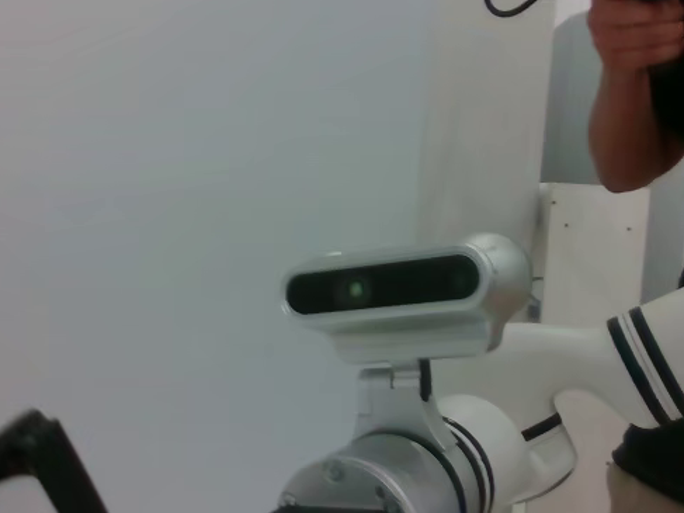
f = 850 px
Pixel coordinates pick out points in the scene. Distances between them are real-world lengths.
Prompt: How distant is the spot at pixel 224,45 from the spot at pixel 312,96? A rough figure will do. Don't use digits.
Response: Eight centimetres.

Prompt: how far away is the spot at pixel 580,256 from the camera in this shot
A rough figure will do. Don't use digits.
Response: One hundred sixty centimetres.

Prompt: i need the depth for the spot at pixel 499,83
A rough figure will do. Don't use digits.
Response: One hundred fifty-four centimetres.

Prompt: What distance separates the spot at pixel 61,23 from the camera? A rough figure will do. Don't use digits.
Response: Sixty-seven centimetres.

